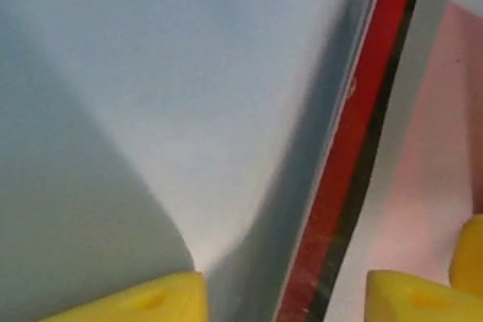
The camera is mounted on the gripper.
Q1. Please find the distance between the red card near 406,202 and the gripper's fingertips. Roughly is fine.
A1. Around 4 cm

